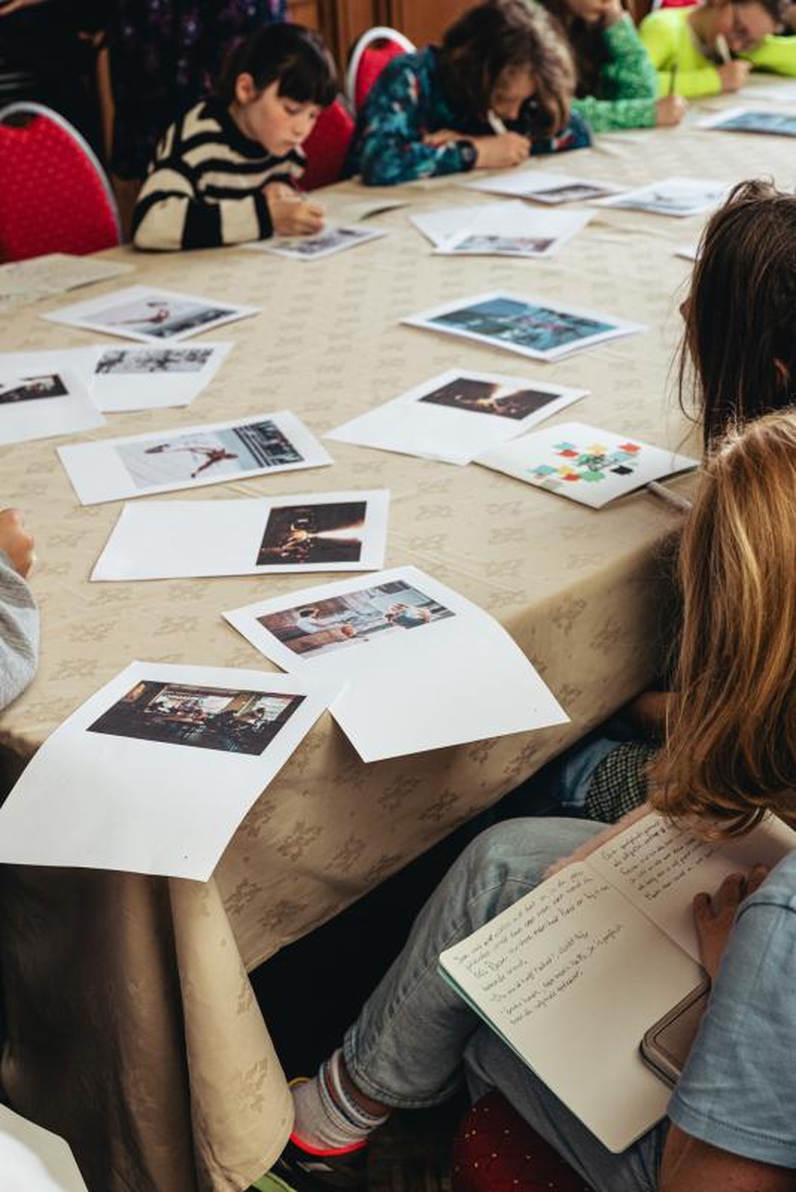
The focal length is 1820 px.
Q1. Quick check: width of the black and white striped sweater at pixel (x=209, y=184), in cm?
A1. about 34.3 centimeters

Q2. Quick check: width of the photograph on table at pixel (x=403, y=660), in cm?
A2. about 21.4 centimeters

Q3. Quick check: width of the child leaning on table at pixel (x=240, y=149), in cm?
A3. about 30.0 centimeters

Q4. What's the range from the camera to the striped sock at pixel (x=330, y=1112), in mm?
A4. about 2116 millimeters

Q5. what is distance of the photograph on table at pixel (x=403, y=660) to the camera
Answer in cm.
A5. about 202.1 centimeters

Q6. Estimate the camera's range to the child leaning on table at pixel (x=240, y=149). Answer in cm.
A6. about 338.7 centimeters

